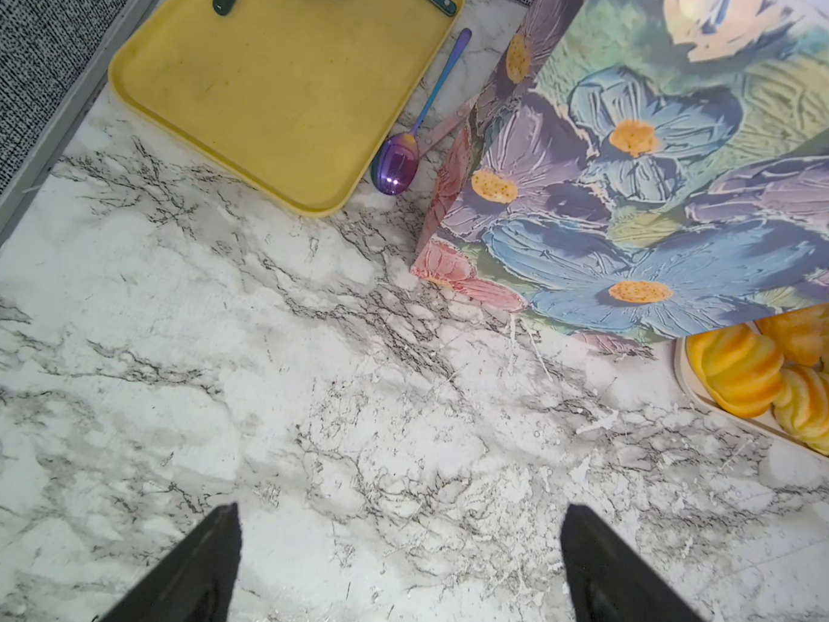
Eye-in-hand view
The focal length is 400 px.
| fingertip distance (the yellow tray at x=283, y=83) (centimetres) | 37.4 |
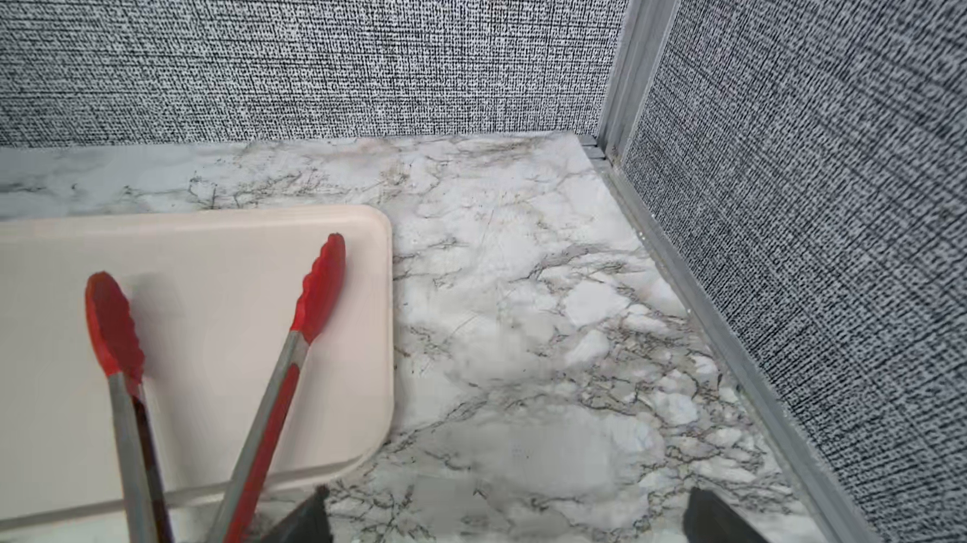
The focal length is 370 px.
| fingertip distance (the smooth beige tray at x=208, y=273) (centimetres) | 30.6 |
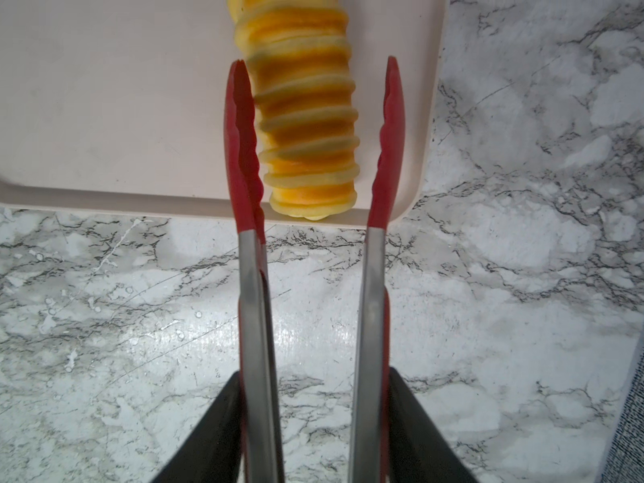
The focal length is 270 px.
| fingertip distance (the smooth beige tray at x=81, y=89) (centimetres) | 21.8 |
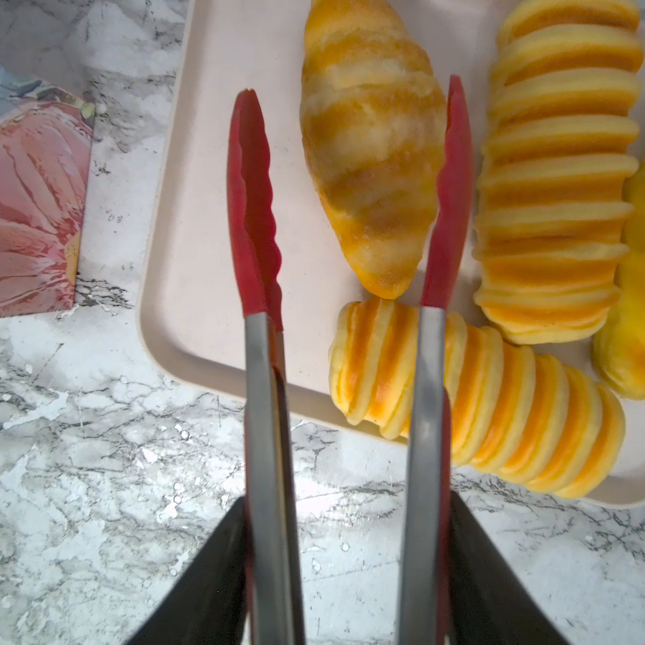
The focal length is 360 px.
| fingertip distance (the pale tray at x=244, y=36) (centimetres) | 21.5 |
